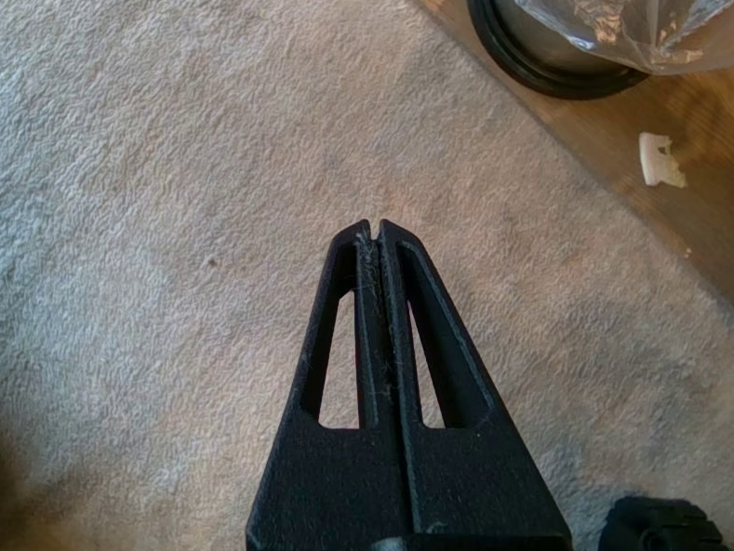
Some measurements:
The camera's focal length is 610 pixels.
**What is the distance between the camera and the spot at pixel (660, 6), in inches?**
13.3 inches

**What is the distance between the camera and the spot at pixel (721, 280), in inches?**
26.1 inches

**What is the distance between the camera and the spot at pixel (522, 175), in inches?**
25.1 inches

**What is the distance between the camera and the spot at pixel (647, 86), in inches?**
25.5 inches

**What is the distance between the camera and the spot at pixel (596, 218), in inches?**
25.5 inches

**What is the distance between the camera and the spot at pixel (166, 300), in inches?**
24.0 inches

